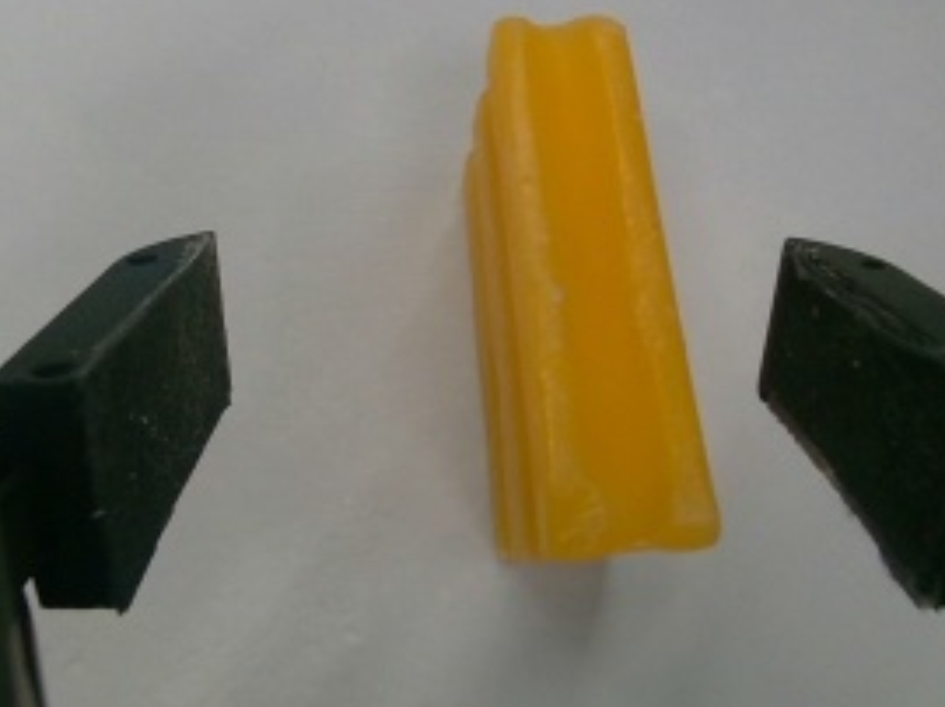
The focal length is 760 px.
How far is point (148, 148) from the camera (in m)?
0.219
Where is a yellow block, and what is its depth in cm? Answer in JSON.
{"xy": [603, 495], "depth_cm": 13.3}
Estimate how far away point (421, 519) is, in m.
0.189
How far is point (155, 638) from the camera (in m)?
0.175
